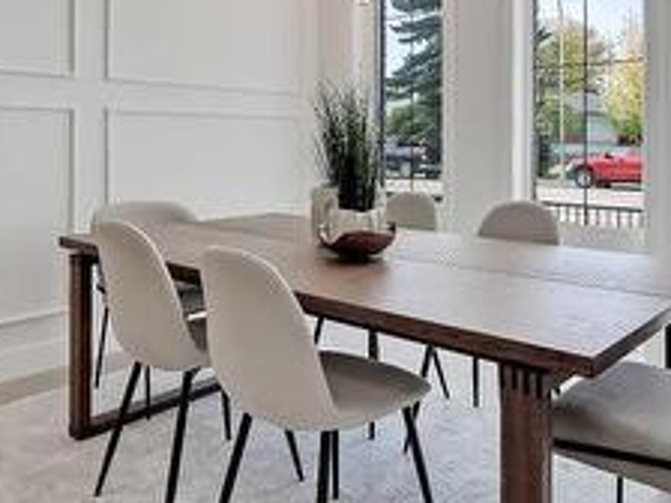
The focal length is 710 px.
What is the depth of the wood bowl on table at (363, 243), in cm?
214.6
